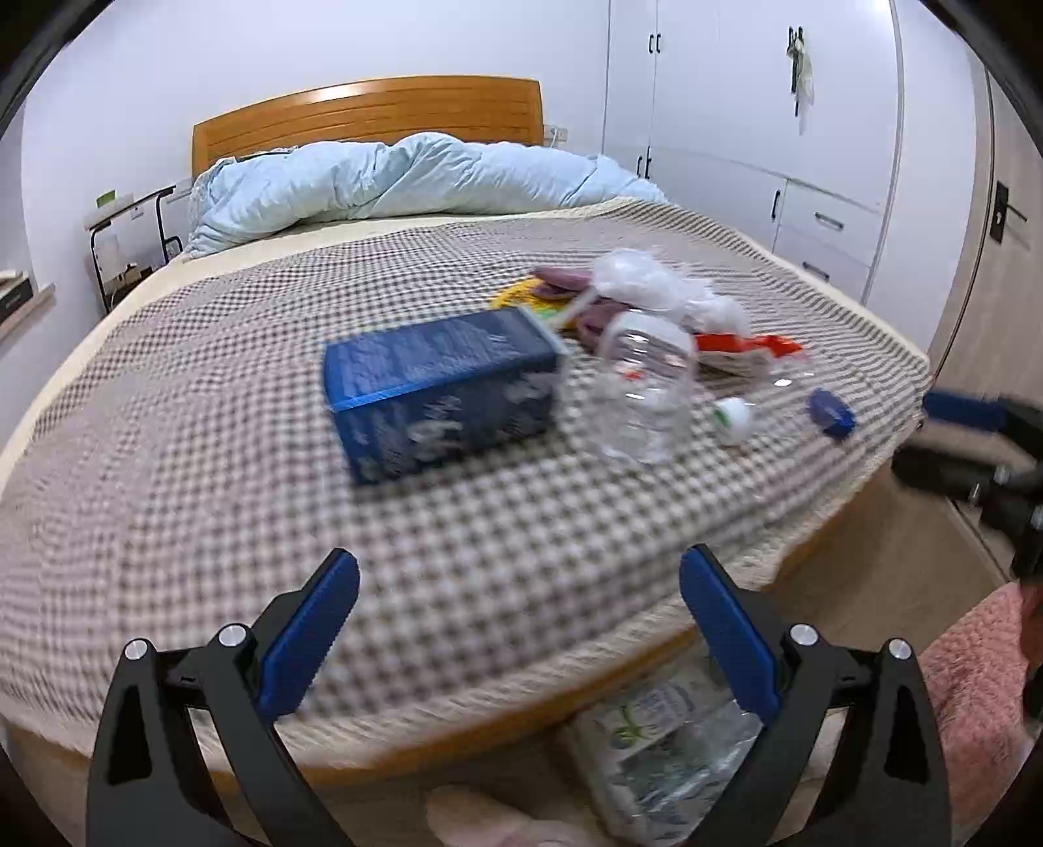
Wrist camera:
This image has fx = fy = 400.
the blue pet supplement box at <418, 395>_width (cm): 7.9
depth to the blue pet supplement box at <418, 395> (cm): 19.2
